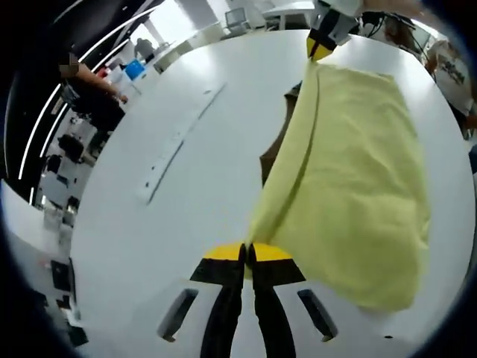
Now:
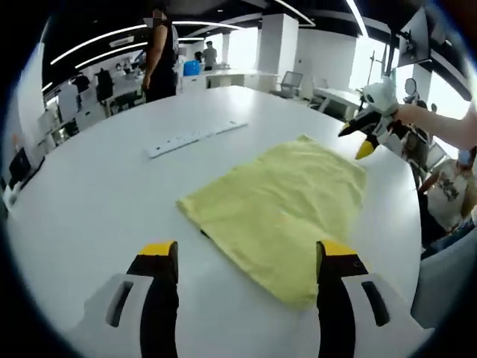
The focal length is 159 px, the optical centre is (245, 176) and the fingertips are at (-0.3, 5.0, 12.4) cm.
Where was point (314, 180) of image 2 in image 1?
[359, 120]
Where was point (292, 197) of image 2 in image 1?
[351, 162]
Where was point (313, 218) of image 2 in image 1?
[387, 184]
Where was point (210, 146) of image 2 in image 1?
[200, 137]
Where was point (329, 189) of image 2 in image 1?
[379, 127]
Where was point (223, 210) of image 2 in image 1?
[289, 232]
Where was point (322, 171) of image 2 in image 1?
[357, 103]
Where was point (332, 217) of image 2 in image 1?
[404, 168]
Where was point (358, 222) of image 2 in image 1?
[425, 160]
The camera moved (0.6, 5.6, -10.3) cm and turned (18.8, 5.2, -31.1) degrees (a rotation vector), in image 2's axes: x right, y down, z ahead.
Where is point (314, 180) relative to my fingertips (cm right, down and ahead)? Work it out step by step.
Match in image 1: (359, 120)
Lens distortion: significant, but it mostly cancels in the depth
With the camera's turn undone = (359, 120) rotated by (-18.8, -5.2, 31.1) degrees = (337, 232)
Parallax in y = 232 - 180 = 52 px
Pixels from centre = 232 - 176 = 56 px
Depth = (focal length * move down - pixels from centre * move ahead) / parallax = (159 * 5.6 - 56 * (-10.3)) / 52 = (890.4 - (-576.8)) / 52 = 1467.2 / 52 = 28.2 cm
Right of the camera ≈ 13.3 cm
Down from the camera ≈ 0.8 cm
Offset = (right, down, depth) - fingertips = (13.3, 0.8, 28.2) - (-0.3, 5.0, 12.4) = (13.6, -4.2, 15.8) cm
Between the fingers? no
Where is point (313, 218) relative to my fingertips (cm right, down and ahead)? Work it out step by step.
Match in image 1: (387, 184)
Lens distortion: too large to triangulate
Depth by eye ≈ 21.1 cm
Right of the camera ≈ 10.0 cm
Down from the camera ≈ 6.3 cm
Offset = (right, down, depth) - fingertips = (10.0, 6.3, 21.1) - (-0.3, 5.0, 12.4) = (10.3, 1.3, 8.7) cm
Between the fingers? no
